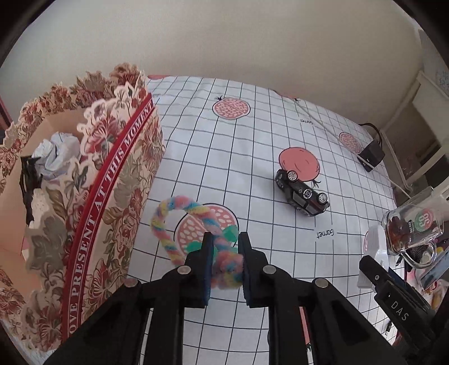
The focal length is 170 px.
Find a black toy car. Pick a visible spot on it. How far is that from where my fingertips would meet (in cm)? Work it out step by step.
Where the fingertips would meet: at (223, 238), depth ≈ 13.1 cm
Black toy car: at (301, 196), depth ≈ 17.5 cm
Forward = object depth - fingertip depth = 17.5 - 13.1 = 4.4 cm
Right of the fingertips ≈ 8.5 cm
Down from the fingertips ≈ -3.1 cm
Straight-line distance = √(forward² + right² + down²) = √(4.4² + 8.5² + (-3.1)²) = 10.1 cm
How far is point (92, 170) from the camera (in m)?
0.084
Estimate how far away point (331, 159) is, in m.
0.243
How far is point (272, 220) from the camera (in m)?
0.187
